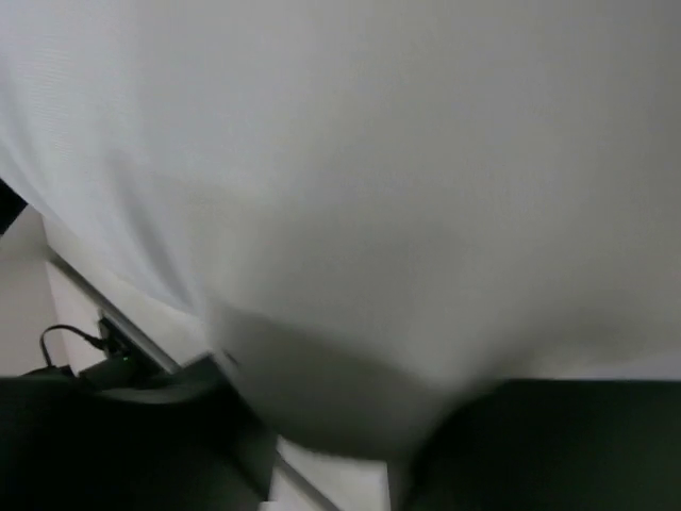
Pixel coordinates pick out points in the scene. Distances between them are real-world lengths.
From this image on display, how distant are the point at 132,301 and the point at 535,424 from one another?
0.569 metres

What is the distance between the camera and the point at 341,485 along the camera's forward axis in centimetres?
34.5

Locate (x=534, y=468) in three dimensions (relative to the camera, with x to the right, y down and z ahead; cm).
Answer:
(1.4, 1.6, 3.1)

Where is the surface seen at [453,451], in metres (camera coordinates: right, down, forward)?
(0.013, 0.025, 0.051)

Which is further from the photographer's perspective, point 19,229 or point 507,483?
point 19,229

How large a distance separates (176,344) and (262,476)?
1.360 feet

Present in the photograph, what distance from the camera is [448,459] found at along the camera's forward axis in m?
0.054

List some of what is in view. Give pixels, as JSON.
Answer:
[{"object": "pillow", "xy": [372, 160]}]

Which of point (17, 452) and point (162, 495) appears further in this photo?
point (162, 495)

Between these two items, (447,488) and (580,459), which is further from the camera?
(447,488)

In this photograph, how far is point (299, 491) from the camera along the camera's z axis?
389 mm

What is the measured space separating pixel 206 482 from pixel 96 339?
0.678 m

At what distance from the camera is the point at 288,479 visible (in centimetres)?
39.5

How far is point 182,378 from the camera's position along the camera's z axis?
8.1cm

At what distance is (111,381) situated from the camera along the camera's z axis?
513 millimetres

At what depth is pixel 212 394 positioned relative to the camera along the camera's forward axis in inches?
2.66

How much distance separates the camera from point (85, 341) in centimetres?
67.8
